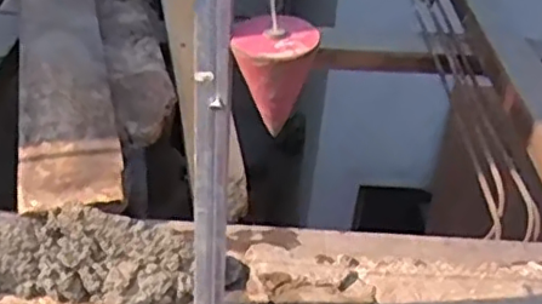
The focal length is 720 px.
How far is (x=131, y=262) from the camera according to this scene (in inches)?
21.22

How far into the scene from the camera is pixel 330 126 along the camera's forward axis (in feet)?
7.41

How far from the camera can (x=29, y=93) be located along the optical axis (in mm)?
759

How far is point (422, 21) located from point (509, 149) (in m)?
0.32

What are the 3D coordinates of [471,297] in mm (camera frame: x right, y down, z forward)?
(162, 118, 583)

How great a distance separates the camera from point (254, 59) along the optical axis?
0.33 m

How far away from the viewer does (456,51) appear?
1.04 metres

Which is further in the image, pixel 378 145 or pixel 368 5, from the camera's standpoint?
pixel 378 145

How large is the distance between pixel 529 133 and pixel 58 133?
1.736 feet

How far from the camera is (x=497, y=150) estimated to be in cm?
88.6

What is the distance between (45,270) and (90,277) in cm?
3.3

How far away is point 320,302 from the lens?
0.56 metres

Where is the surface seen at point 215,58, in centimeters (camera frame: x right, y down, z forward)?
(-2.7, -4.5, 34.5)

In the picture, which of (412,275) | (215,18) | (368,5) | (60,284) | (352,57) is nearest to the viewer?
(215,18)

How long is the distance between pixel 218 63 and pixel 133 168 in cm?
43.7

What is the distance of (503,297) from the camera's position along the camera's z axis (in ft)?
1.92

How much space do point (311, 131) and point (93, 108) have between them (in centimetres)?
161.9

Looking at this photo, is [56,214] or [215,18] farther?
[56,214]

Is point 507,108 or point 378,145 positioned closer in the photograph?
point 507,108

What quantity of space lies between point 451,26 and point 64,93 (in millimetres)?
608

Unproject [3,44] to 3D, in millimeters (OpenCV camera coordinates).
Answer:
(-361, -145, 966)

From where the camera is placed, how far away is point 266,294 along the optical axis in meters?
0.56

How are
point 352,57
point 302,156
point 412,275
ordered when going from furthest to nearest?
1. point 302,156
2. point 352,57
3. point 412,275
